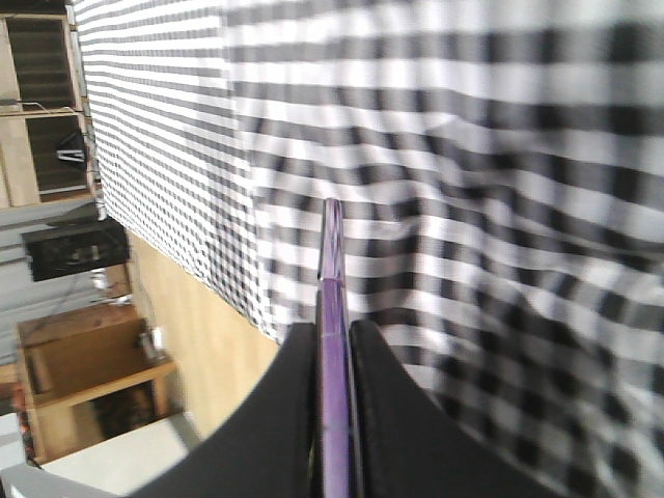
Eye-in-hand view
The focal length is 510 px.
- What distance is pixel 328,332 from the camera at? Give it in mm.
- 105 mm
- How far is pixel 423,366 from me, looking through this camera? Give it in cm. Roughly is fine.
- 27 cm
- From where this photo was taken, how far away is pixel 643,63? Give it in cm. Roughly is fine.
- 13 cm
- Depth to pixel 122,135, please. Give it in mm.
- 967 mm
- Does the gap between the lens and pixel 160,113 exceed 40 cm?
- Yes
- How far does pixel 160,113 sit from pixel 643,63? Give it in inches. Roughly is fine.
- 28 in
